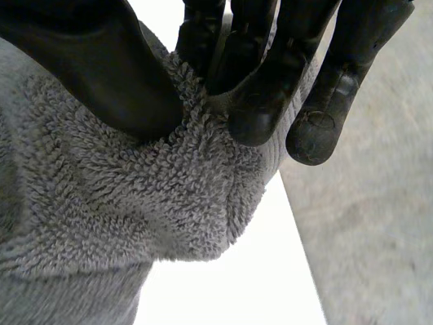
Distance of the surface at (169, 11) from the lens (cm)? 52.1 cm, roughly.
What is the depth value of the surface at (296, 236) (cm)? Its depth is about 61.6 cm.
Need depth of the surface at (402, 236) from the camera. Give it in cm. I'd say 54.7 cm.
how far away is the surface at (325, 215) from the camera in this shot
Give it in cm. Estimated at 62.5 cm.
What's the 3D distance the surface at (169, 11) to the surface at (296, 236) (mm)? Approximately 461 mm.
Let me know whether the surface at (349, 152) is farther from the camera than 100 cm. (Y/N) N.
